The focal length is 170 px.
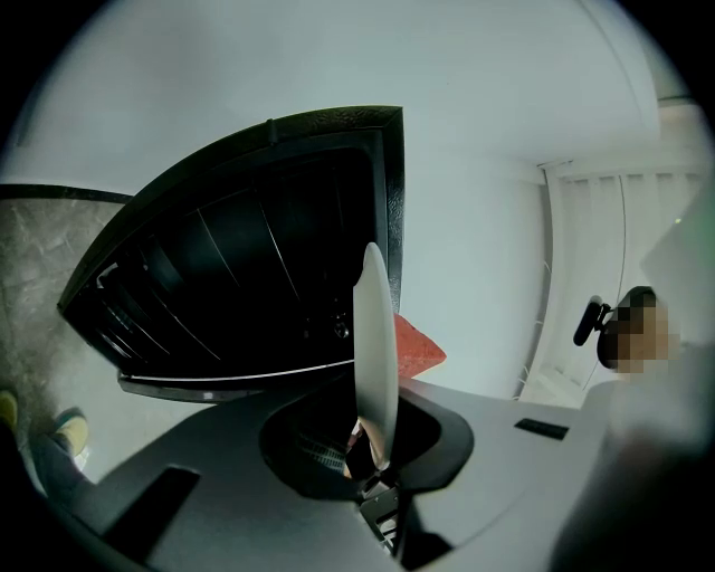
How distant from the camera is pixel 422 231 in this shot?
2.794 ft

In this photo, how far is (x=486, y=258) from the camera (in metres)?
0.93

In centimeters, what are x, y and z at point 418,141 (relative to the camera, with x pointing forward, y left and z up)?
(66.9, -28.5, 72.3)

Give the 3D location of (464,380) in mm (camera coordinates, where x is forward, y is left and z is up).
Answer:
(1142, -836, -778)

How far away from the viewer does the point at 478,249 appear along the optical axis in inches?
35.89

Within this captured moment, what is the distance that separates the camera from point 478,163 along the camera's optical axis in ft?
2.49

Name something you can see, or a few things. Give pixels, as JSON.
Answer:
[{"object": "plate", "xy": [377, 330]}, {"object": "wedge", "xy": [419, 348]}]

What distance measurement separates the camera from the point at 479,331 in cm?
105.2

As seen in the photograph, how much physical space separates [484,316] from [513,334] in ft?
1.61

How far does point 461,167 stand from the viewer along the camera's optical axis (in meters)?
0.76

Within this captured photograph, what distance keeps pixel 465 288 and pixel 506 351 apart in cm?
87.2

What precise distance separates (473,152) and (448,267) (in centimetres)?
71.9

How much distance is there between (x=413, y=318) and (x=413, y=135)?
0.99 meters

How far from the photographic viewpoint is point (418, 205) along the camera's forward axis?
0.81 meters

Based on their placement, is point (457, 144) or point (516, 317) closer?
point (457, 144)

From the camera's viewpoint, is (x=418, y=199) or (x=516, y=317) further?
(x=516, y=317)

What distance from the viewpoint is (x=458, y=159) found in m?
0.74
